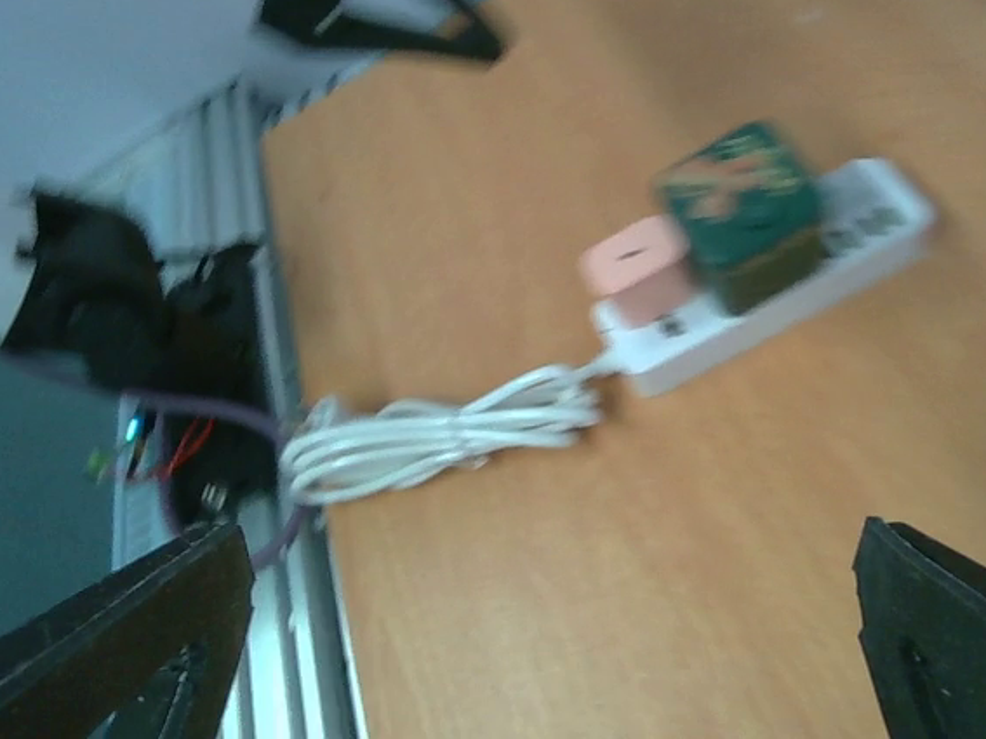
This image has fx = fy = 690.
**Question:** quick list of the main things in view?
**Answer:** power strip, bundled cable, pink block, green patterned block, wooden table, gripper fingers

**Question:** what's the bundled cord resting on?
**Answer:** the wooden tabletop

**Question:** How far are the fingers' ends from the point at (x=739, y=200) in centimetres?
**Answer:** I'd put it at 20.9 cm.

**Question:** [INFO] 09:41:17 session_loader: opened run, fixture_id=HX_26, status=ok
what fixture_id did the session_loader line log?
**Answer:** HX_26

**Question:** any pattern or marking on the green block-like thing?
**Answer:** Its top has a mottled green and tan pattern.

